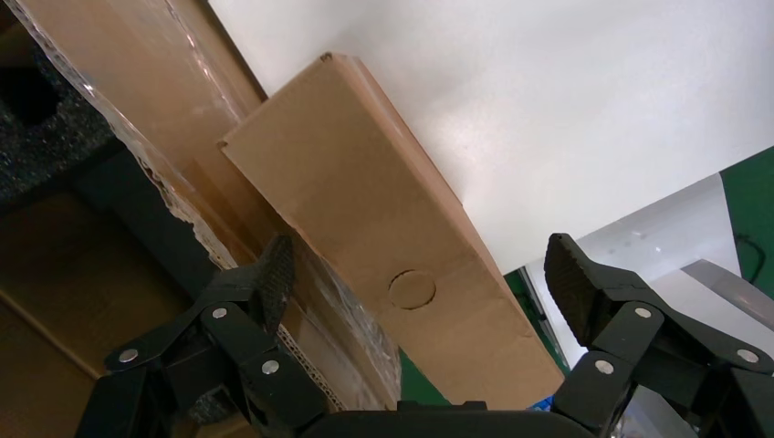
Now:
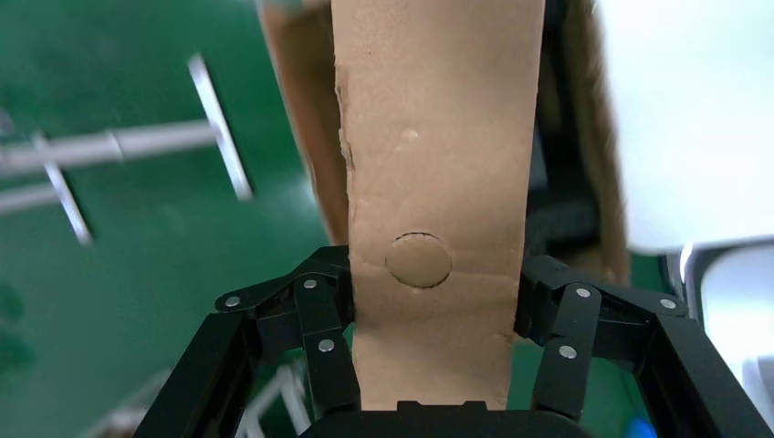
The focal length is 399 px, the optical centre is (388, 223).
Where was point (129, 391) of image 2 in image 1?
out of view
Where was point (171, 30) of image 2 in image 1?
out of view
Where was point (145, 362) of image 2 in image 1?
out of view
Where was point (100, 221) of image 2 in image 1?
out of view
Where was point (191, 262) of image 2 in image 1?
out of view
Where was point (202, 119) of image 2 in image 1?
out of view
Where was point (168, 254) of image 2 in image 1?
out of view
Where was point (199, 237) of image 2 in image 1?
out of view
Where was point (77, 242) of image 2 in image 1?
out of view
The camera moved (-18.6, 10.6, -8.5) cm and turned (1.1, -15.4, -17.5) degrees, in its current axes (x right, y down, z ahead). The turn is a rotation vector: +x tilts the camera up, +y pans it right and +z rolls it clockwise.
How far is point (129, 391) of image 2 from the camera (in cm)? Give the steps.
In image 1: out of view, so can't triangulate
Depth ≈ 192.1 cm
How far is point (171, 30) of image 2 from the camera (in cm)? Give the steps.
In image 1: out of view, so can't triangulate
Depth ≈ 110.2 cm
